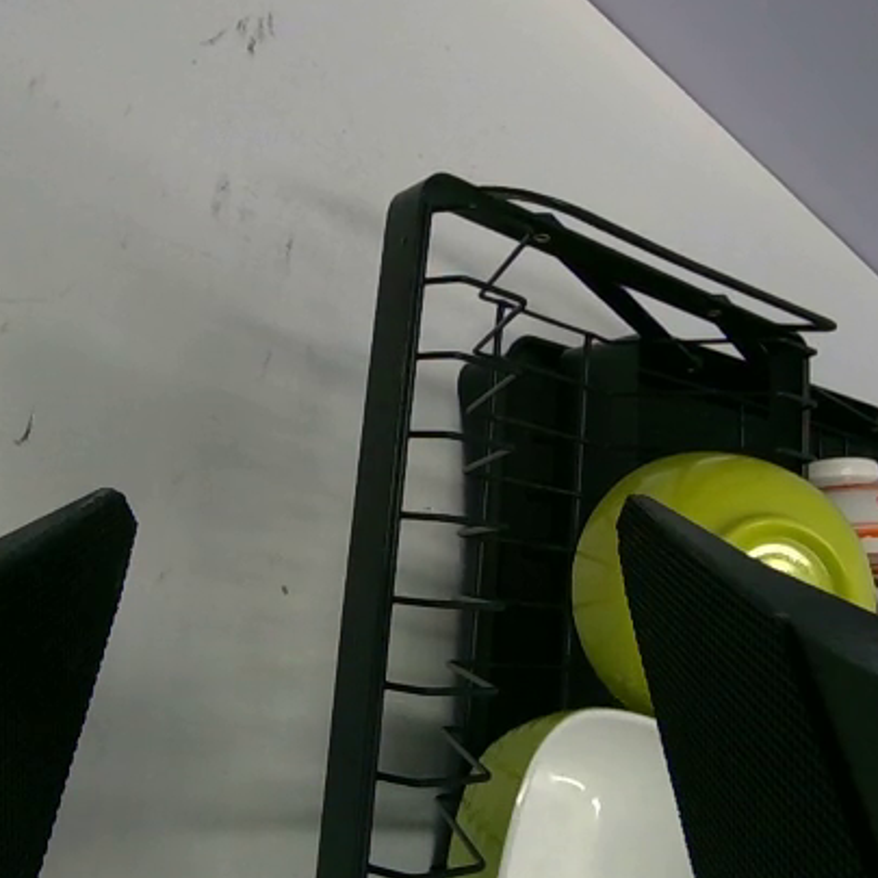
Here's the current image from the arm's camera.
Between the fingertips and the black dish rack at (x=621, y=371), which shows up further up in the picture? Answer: the black dish rack at (x=621, y=371)
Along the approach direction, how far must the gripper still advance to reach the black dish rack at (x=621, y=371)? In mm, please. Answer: 172 millimeters
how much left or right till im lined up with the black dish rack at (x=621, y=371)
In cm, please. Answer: 10.0 centimeters to the right
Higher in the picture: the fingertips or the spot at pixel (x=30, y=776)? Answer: the fingertips
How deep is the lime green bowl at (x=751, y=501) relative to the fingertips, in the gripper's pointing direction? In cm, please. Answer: 8.1 centimeters
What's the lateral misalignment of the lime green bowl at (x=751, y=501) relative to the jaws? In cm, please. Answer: 12.4 centimeters to the right
